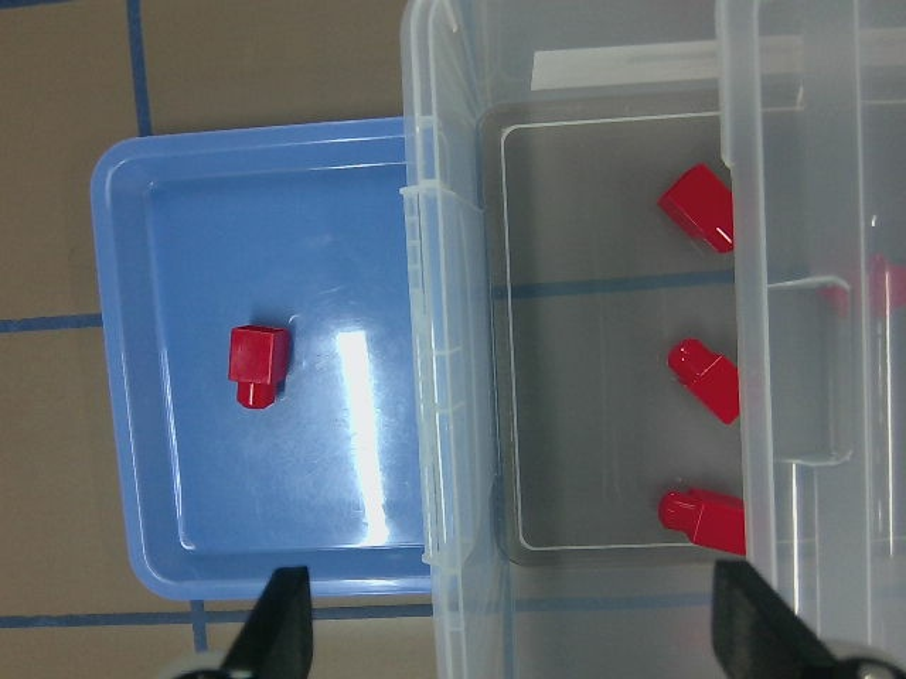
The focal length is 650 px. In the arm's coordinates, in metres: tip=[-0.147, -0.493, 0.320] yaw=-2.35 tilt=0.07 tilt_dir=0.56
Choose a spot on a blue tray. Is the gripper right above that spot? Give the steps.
Blue tray: pixel (272, 225)
Where the gripper would land: (503, 381)
Error right in the picture: about -0.168 m
Error up in the picture: about 0.115 m
Picture right, in the arm's axes = (cos(yaw), sin(yaw)) = (cos(-2.35), sin(-2.35)) = (-0.703, -0.711)
Picture up, in the arm's axes = (-sin(yaw), cos(yaw)) = (0.711, -0.703)
Move = error right * picture right + error up * picture up = -0.168 * (-0.703, -0.711) + 0.115 * (0.711, -0.703) = (0.200, 0.039) m
New position = tip + move = (-0.147, -0.493) + (0.200, 0.039) = (0.053, -0.454) m
Length of the move = sqrt(0.200^2 + 0.039^2) = 0.204 m
Lined up (within 0.02 m)? 0.204 >= 0.02, so no
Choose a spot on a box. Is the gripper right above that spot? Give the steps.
Box: pixel (555, 113)
Where the gripper would land: (503, 381)
Error right in the picture: about 0.037 m
Error up in the picture: about 0.189 m
Picture right, in the arm's axes = (cos(yaw), sin(yaw)) = (cos(-2.35), sin(-2.35)) = (-0.703, -0.711)
Picture up, in the arm's axes = (-sin(yaw), cos(yaw)) = (0.711, -0.703)
Move = error right * picture right + error up * picture up = 0.037 * (-0.703, -0.711) + 0.189 * (0.711, -0.703) = (0.108, -0.159) m
New position = tip + move = (-0.147, -0.493) + (0.108, -0.159) = (-0.039, -0.652) m
Length of the move = sqrt(0.108^2 + (-0.159)^2) = 0.192 m
Lined up (within 0.02 m)? 0.192 >= 0.02, so no
